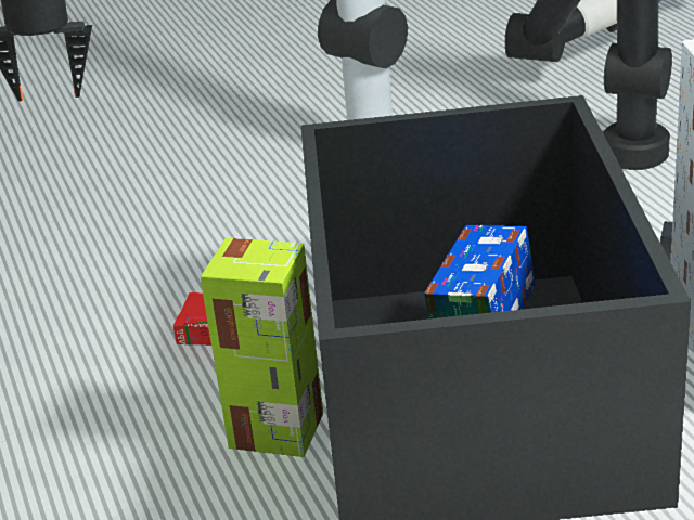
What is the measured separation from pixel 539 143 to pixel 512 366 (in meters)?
0.398

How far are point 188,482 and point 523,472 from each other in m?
0.326

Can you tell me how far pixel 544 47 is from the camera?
6.216ft

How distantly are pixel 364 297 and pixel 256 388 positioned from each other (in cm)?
28.9

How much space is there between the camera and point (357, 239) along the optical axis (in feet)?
4.867

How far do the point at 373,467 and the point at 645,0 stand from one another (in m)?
0.747

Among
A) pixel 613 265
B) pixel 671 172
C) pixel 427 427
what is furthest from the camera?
pixel 671 172

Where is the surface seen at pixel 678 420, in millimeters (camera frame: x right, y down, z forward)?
(281, 137, 1148)

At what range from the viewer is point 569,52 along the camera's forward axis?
2064 millimetres

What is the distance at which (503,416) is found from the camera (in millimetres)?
1133

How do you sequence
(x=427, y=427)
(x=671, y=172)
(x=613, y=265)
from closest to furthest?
(x=427, y=427) → (x=613, y=265) → (x=671, y=172)

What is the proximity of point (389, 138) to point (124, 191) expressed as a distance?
1.683 feet

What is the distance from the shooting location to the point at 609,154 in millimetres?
1308

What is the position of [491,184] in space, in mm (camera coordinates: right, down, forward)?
(157, -82, 1459)

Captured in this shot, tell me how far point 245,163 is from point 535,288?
508 millimetres

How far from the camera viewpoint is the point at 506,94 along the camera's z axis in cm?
195.5

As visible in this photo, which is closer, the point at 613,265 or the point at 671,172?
the point at 613,265

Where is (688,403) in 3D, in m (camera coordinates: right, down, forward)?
(0.333, 0.140, 1.322)

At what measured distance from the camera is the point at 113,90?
208.9 centimetres

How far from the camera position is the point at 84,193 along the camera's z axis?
1.803m

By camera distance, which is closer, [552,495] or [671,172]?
[552,495]

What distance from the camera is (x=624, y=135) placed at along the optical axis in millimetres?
1729

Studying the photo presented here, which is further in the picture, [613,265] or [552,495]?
[613,265]
